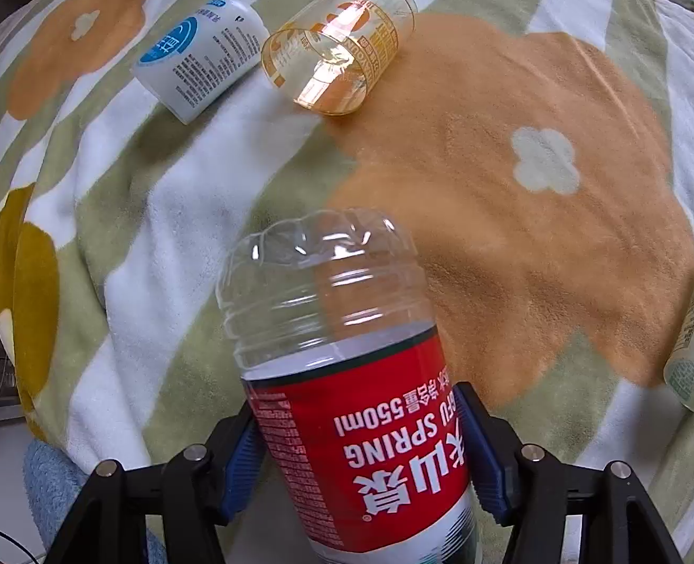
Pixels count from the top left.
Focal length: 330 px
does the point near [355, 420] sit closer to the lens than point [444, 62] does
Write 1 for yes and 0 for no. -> 1
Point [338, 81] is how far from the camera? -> around 14.6cm
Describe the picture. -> A gripper's two black fingers are on either side of an upside-down plastic bottle over a soft striped cloth with large flowers, with other containers lying nearby.
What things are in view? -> There is a clear bottle with a red label between two black gripper fingers, a white container with blue print, a clear amber container, part of another container at the right edge, and a flowered, striped cloth.
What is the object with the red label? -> It is a clear plastic Nongfu Spring water bottle.
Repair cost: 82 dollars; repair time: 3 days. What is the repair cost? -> The repair cost is 82 dollars.
